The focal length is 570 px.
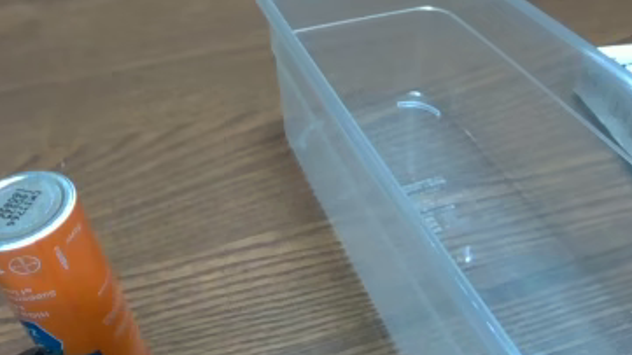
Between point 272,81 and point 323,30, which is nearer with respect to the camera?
point 323,30

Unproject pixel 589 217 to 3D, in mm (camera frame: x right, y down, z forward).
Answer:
(141, 21, 287)

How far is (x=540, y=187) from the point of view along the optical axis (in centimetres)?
31.9

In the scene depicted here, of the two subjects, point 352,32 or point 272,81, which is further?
point 272,81

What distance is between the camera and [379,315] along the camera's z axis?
0.273 meters

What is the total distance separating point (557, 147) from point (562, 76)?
0.039 meters

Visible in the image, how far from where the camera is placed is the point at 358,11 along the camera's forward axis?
0.345 metres

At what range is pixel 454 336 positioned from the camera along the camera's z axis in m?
0.198

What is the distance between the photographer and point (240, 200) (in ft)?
1.098

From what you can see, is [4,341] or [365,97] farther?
[365,97]

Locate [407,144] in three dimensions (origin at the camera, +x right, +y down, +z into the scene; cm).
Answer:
(6.0, -2.2, 36.8)

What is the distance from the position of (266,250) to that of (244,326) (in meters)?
0.047

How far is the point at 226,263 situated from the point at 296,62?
0.365ft

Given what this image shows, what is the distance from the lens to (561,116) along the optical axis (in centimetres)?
29.2

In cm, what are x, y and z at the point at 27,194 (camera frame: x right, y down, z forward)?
(-7.1, 0.4, 14.2)

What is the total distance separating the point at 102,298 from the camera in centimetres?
15.6

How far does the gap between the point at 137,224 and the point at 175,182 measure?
38 mm

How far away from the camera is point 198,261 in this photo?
30.2 cm

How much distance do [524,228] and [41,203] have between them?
25.0 cm

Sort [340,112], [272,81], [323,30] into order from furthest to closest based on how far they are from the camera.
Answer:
[272,81] → [323,30] → [340,112]

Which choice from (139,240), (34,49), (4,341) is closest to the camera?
(4,341)

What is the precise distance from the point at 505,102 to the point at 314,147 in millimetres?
117

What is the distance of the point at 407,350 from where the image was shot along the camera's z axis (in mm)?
252
